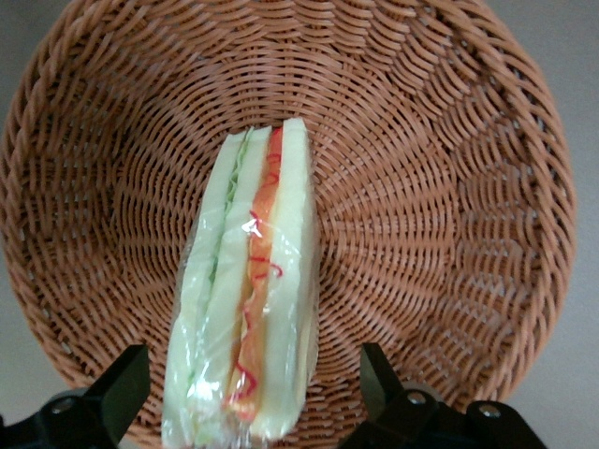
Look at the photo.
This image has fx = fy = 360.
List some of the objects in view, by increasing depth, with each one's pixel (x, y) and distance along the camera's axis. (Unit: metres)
1. wrapped sandwich: [241, 356]; 0.132 m
2. brown wicker basket: [443, 178]; 0.208 m

